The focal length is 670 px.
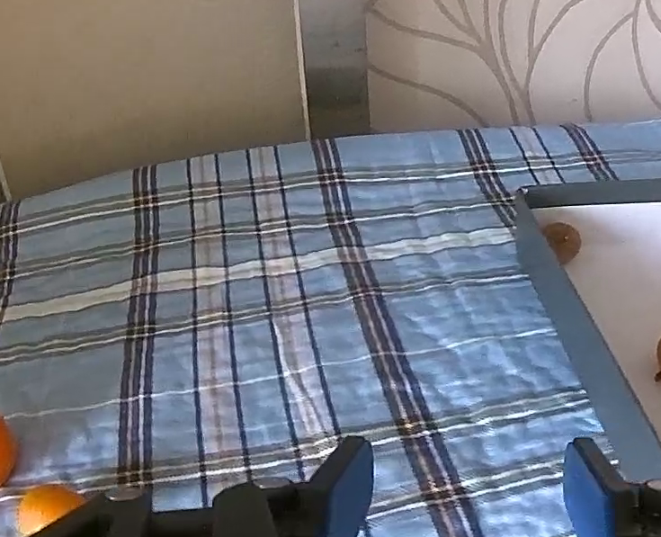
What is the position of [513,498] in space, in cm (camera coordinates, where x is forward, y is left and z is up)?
(24.2, -6.8, -8.9)

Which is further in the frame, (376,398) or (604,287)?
(604,287)

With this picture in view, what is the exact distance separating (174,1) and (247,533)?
1.603 ft

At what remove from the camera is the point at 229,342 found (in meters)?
0.340

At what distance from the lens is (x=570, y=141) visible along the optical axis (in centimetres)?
47.1

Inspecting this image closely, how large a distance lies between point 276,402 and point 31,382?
0.459 feet

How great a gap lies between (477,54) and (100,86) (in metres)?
0.339

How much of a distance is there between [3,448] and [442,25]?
1.615ft

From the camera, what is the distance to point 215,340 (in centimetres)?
34.3

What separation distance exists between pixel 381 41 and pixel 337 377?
37.2 cm

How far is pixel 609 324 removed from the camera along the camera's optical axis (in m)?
0.314

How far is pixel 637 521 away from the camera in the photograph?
94mm

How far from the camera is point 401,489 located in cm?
25.4

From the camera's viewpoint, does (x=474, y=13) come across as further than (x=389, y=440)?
Yes

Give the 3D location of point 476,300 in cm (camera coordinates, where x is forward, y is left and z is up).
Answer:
(34.6, -7.6, -1.7)

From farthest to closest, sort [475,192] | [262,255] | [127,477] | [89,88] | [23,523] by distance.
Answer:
[89,88], [475,192], [262,255], [127,477], [23,523]

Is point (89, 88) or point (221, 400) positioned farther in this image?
point (89, 88)

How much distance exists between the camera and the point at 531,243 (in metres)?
0.339

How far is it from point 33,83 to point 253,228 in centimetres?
25.9

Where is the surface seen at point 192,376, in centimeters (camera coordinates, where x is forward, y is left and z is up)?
(32.2, 6.8, -5.1)

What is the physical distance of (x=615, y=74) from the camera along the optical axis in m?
0.614

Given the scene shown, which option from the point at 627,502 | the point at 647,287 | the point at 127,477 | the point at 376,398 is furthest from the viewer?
the point at 647,287

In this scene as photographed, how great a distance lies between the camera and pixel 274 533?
8.7 cm
